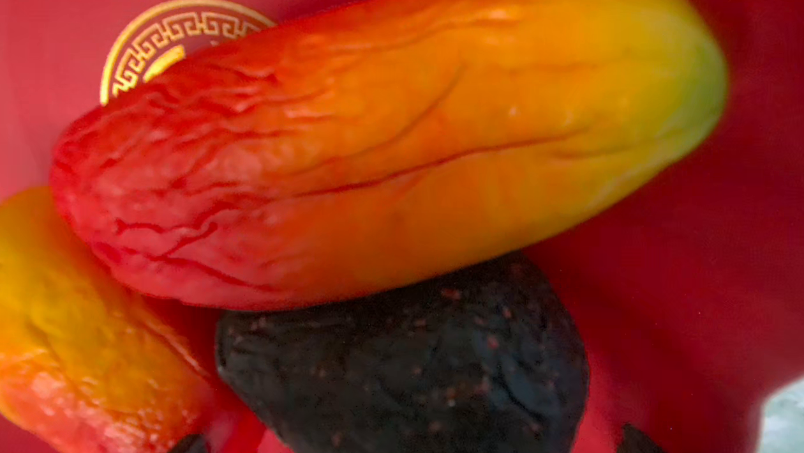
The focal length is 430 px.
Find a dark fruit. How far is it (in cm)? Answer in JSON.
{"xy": [420, 390], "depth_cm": 7.2}
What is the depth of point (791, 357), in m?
0.07
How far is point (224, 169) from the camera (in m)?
0.07
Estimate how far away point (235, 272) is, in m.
0.07
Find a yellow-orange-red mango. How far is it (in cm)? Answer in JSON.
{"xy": [382, 143], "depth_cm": 6.4}
